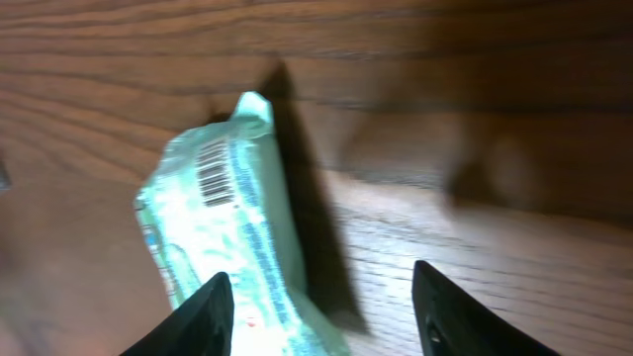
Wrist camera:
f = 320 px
Q1. Which of the surface at (381, 202) or the surface at (441, 61) is the shorter distance from the camera?
A1. Of the surface at (381, 202) and the surface at (441, 61), the camera is closer to the surface at (441, 61).

Q2. distance camera the surface at (45, 202)
A2. The distance from the camera to the surface at (45, 202) is 24.7 centimeters.

Q3. I need to know: is the surface at (472, 67) nearer the camera than the surface at (381, 244) is?
A3. Yes

Q4. which is deeper the surface at (425, 134) or the surface at (164, 336)
A4. Between the surface at (425, 134) and the surface at (164, 336), the one lying at greater depth is the surface at (425, 134).

Q5. Say how far the surface at (381, 202) is from the surface at (164, 336).
A5. The distance from the surface at (381, 202) to the surface at (164, 336) is 8.1 centimeters.

